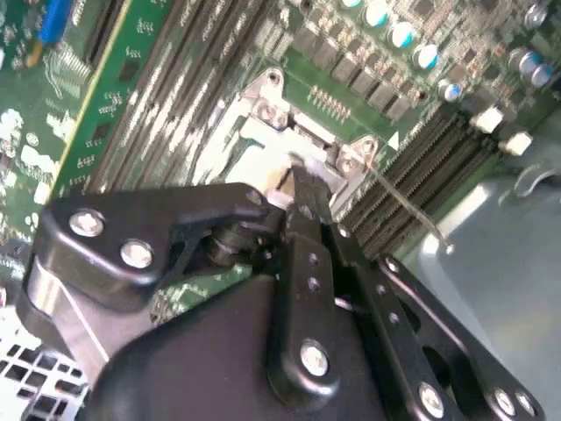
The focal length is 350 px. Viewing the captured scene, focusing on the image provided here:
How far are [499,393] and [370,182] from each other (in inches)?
4.54

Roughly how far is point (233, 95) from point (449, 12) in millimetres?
97

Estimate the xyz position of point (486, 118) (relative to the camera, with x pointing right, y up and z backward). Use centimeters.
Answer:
(8.9, 3.9, -14.7)

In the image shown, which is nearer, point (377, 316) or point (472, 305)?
point (377, 316)

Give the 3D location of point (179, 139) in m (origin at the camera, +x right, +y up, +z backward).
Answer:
(-0.048, 0.033, -0.167)

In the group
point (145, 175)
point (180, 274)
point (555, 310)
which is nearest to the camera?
point (180, 274)

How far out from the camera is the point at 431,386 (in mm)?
69

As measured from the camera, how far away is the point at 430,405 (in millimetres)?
64

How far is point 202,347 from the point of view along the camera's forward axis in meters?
0.06

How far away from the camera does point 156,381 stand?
0.173 ft

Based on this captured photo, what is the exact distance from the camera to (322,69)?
0.502 feet

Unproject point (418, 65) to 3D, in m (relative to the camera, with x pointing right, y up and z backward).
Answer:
(0.059, 0.061, -0.147)

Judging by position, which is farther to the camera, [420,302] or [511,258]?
[511,258]

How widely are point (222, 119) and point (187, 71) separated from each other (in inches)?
1.00

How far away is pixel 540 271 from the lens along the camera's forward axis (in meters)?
0.14

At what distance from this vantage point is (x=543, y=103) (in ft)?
0.53

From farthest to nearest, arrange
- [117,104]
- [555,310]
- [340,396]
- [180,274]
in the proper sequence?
1. [117,104]
2. [555,310]
3. [180,274]
4. [340,396]

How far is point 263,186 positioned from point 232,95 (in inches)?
1.78

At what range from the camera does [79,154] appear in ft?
0.47

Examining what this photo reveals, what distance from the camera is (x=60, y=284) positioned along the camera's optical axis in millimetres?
66

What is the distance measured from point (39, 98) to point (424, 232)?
0.677ft

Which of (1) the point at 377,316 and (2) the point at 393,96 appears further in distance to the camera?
(2) the point at 393,96

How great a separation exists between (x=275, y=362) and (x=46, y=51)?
163 millimetres
